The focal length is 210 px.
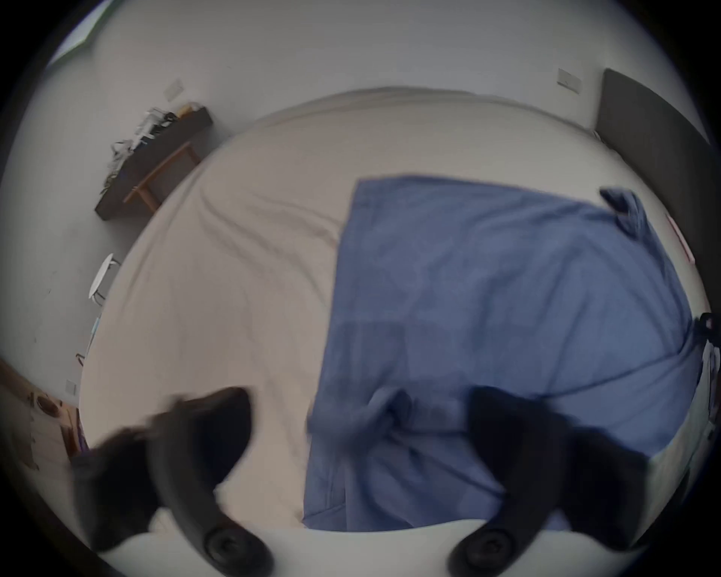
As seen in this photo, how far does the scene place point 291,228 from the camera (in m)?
0.242

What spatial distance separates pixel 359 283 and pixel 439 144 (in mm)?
320

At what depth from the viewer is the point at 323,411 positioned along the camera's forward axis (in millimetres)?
137

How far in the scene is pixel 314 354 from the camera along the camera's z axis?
161 mm

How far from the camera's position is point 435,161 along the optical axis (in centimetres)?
27.8

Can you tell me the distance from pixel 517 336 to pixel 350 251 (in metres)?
0.169

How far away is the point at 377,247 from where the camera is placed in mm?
204

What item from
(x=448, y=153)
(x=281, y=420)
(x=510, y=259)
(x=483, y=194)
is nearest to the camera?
(x=281, y=420)

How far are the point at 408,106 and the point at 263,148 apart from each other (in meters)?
0.451

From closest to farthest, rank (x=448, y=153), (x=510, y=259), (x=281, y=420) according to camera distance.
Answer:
(x=281, y=420)
(x=510, y=259)
(x=448, y=153)

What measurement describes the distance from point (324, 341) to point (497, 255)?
0.178 metres

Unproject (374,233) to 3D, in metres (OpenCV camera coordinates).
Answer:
(0.014, -0.057, 0.214)

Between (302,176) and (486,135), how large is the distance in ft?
1.288

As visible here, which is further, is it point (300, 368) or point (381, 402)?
point (300, 368)

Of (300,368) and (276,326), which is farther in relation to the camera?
(276,326)

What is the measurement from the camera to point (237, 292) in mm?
207

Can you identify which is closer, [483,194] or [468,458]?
[468,458]

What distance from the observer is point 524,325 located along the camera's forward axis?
14.0 cm

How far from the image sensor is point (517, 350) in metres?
0.132

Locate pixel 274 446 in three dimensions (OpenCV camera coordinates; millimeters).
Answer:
(-67, 121, 126)

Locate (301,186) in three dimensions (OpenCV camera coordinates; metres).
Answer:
(-0.091, -0.156, 0.292)

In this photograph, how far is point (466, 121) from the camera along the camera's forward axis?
38.0 cm

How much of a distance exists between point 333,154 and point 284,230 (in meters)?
0.203
